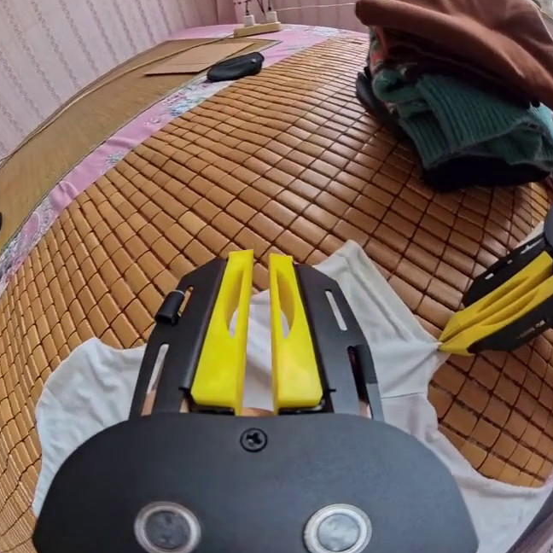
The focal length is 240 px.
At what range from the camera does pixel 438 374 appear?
7.76 inches

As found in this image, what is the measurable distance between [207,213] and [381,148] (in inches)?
11.28

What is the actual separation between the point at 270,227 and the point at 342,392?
240 mm

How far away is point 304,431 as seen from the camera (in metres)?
0.05

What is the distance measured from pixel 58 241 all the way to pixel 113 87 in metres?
0.83

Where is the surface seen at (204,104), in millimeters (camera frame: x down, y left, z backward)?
(-388, 163, -438)

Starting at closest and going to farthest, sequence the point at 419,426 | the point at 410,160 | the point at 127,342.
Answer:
the point at 419,426 → the point at 127,342 → the point at 410,160

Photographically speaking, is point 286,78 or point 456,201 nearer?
point 456,201

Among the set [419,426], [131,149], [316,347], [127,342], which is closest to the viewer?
[316,347]

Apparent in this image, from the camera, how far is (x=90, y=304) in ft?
0.87

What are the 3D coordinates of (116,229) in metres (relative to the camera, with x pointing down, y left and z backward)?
(-0.067, 0.246, -0.312)

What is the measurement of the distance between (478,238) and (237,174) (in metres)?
0.35

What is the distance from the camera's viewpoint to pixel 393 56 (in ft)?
0.69

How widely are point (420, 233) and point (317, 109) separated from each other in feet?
0.99

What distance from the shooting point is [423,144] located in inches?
9.82

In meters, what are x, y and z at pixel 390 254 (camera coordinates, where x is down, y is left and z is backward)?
(-0.023, -0.129, -0.254)

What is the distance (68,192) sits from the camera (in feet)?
1.24

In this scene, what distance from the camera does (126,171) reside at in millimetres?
374

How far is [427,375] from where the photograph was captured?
196 mm

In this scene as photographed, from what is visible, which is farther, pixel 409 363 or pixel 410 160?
pixel 410 160

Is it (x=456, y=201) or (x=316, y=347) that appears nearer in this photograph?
(x=316, y=347)

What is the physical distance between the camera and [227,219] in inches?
11.64

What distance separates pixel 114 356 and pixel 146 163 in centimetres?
34.0
